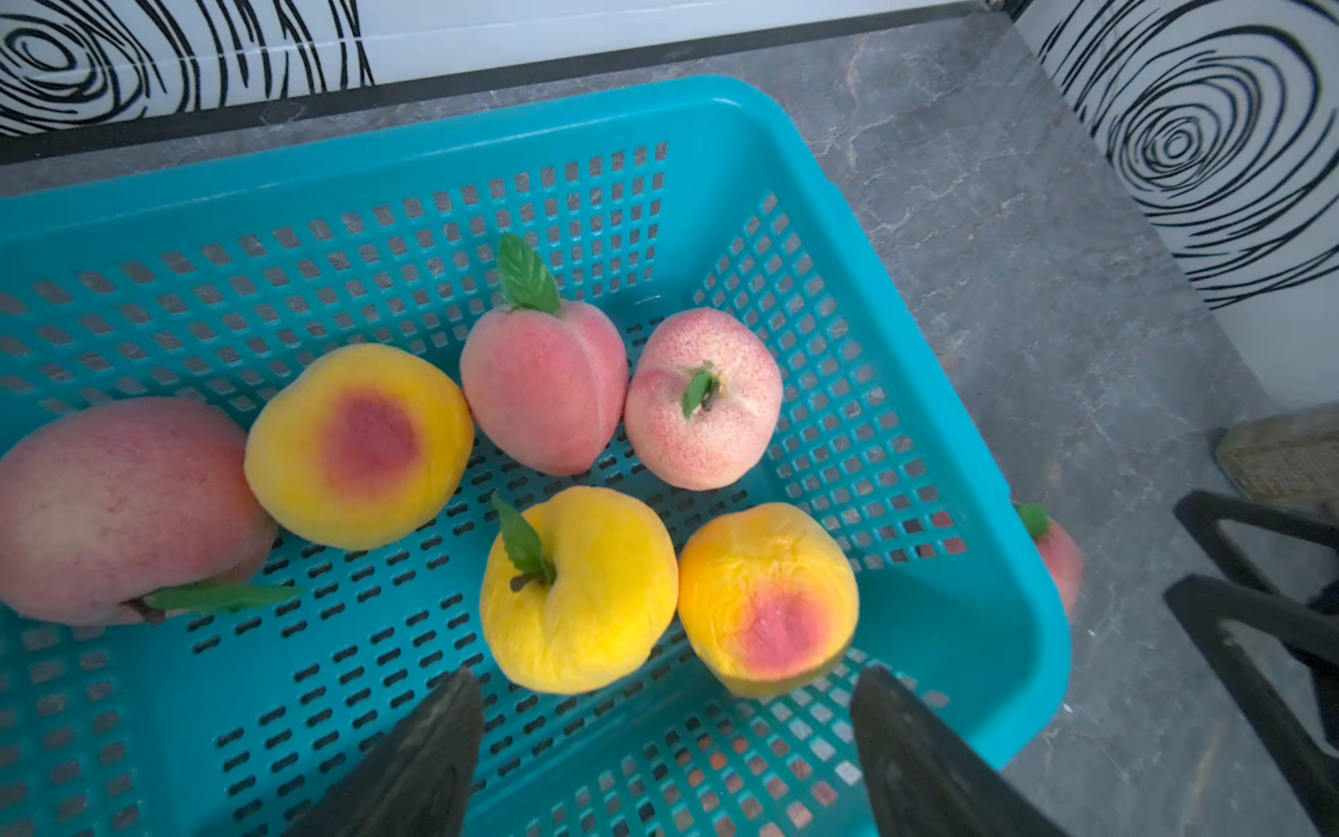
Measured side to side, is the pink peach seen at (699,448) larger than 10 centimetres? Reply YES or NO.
NO

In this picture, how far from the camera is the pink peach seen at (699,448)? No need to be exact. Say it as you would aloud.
twenty centimetres

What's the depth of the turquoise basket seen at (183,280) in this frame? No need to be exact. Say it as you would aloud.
sixteen centimetres

